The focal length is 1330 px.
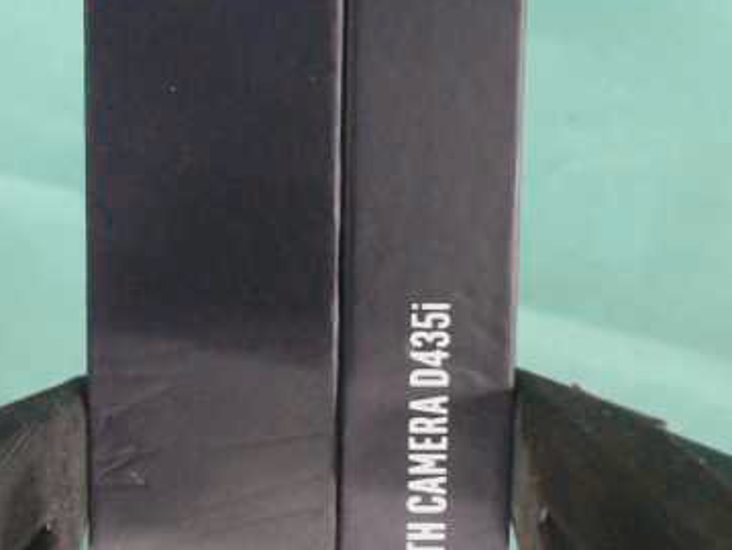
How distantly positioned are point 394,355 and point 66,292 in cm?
36.5

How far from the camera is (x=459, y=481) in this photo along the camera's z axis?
146 mm

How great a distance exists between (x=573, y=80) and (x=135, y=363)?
34.9cm

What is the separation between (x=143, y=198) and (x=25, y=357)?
0.374 metres

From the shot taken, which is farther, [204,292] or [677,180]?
[677,180]

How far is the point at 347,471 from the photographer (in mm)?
145

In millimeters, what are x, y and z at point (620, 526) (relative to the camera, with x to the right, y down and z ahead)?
(21, 21, 111)

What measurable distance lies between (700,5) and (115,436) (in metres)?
0.364

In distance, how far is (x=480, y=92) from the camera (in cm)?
13.9

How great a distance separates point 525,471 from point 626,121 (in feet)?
1.124

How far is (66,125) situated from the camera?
18.86 inches

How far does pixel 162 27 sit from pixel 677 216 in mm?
363

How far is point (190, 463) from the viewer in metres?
0.143

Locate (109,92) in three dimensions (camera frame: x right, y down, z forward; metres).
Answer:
(-0.027, -0.019, 0.137)

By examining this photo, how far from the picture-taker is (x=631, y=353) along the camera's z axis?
0.484 metres

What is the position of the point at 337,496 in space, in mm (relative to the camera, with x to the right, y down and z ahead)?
(-3, 24, 145)

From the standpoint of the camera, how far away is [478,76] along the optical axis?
13.9cm

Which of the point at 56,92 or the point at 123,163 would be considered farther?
the point at 56,92

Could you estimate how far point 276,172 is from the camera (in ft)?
0.458

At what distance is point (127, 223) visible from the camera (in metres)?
0.139

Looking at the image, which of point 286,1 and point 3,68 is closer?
point 286,1
